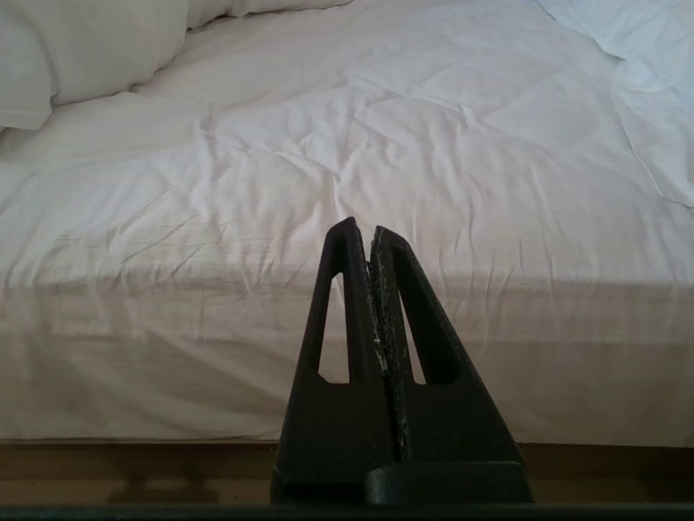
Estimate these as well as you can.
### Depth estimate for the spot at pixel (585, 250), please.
412 mm

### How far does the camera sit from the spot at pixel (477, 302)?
410 mm

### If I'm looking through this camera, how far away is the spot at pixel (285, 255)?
415 mm

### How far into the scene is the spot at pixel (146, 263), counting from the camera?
419 mm

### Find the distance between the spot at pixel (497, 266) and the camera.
408 mm

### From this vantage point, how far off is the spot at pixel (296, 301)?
416 mm

